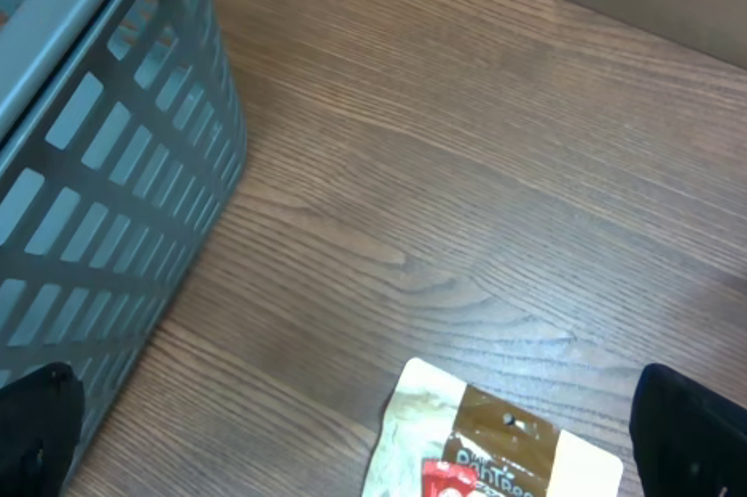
### The distance from the gripper fingertips to the grey basket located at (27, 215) is what, in centimeters?
Roughly 12.5 cm.

